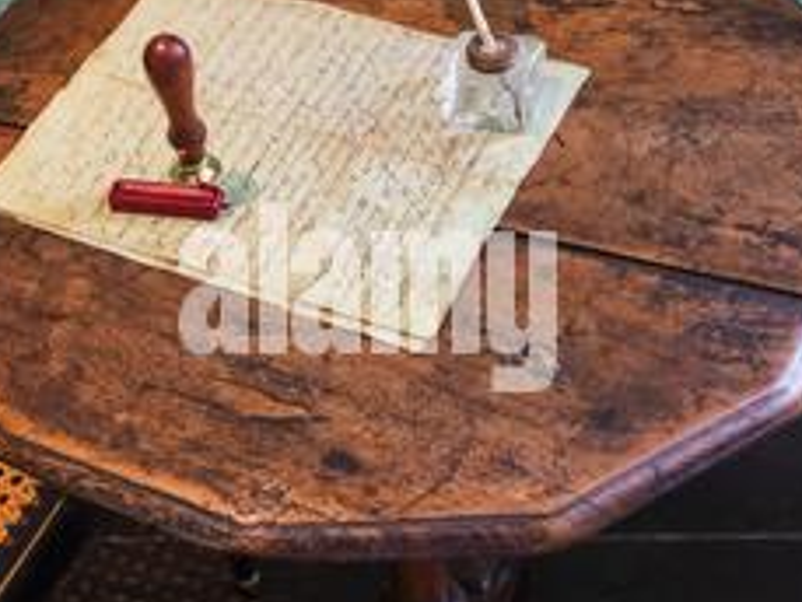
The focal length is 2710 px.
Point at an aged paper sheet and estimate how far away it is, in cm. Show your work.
Location: (292, 152)
Endpoints: (33, 124), (516, 187)
Apparent size = √((516 − 33)² + (187 − 124)²) = 487 px
Real size ≈ 27.5 cm
Depth = focal length × real size / apparent size = 2710 × 27.5 / 487 = 153.0 cm
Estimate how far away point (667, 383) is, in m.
1.401
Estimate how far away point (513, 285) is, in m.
1.451
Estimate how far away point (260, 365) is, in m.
1.429
